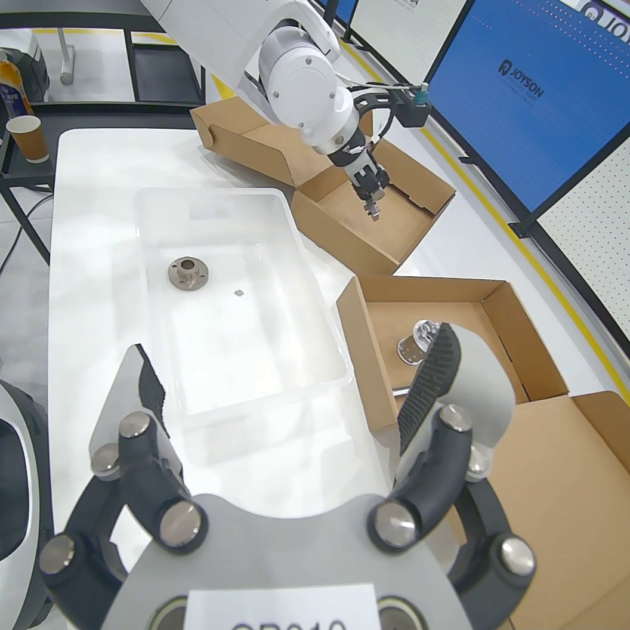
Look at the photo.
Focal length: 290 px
Which is closest to the camera between the grey flanged disc at 189,274 and the bottle at 14,92?
Options: the grey flanged disc | the bottle
the grey flanged disc
How wide does the hand have to open to take the grey flanged disc at 189,274?
Options: 5.2cm | 21.3cm | 10.6cm | 2.6cm
5.2cm
Looking at this photo, what's the depth of the paper cup at 25,130?
Options: 25.9cm | 16.4cm | 64.5cm | 40.9cm
64.5cm
